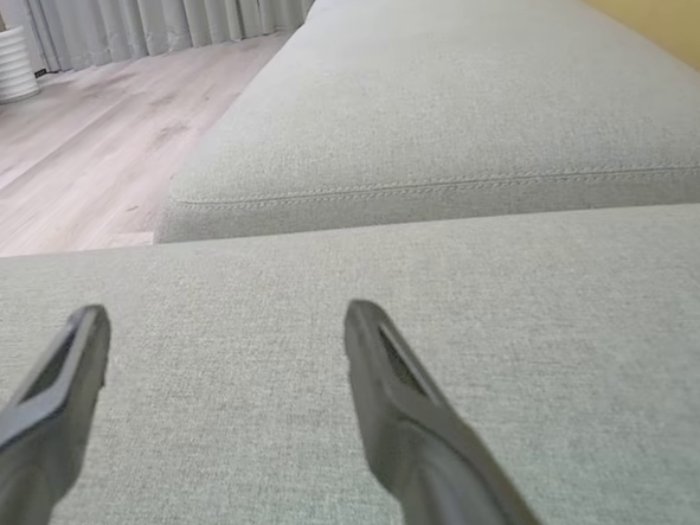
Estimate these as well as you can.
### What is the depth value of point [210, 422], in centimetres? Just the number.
21.5

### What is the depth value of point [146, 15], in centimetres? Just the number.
338.0

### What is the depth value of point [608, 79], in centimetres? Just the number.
61.1

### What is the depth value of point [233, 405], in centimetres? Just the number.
22.3

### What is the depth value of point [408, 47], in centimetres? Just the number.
79.0

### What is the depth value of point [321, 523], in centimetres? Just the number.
17.7

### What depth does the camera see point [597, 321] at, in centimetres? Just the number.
25.7

